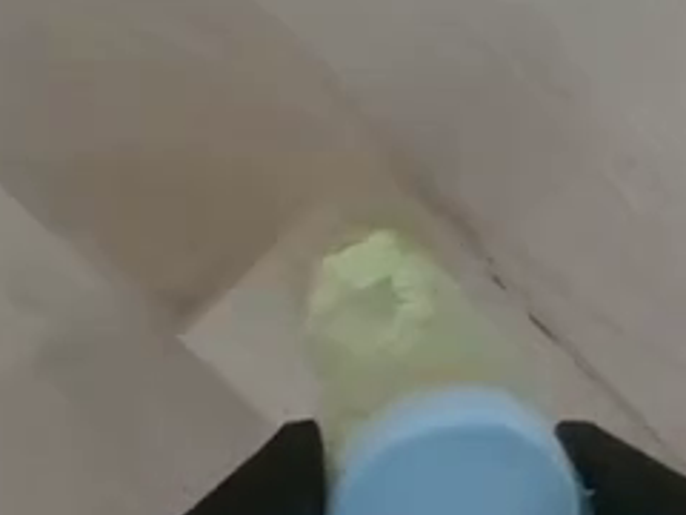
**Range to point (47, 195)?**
Approx. 14.5 centimetres.

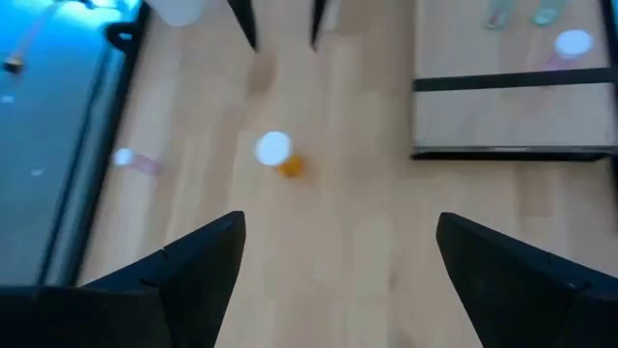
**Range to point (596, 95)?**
Approx. 32.6 centimetres.

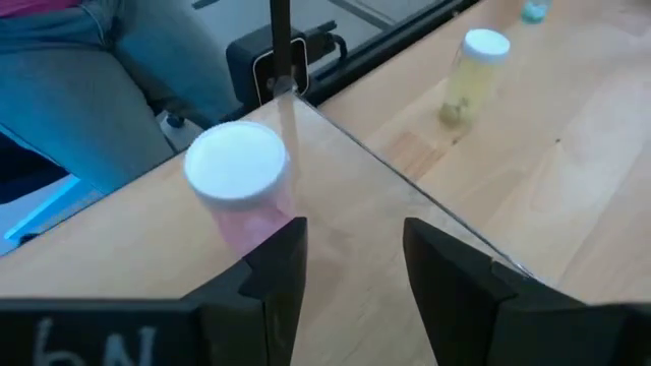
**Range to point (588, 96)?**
Approx. 26.6 centimetres.

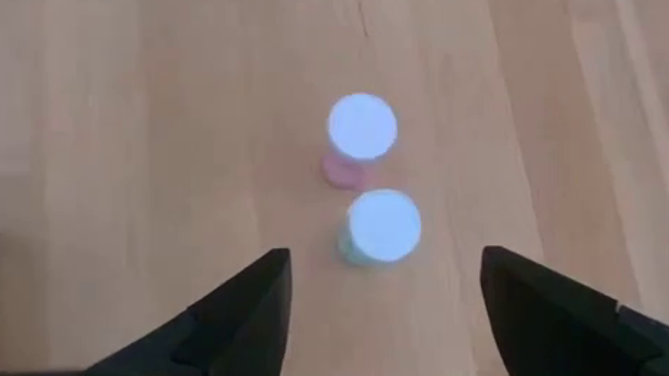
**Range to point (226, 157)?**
Approx. 22.8 centimetres.

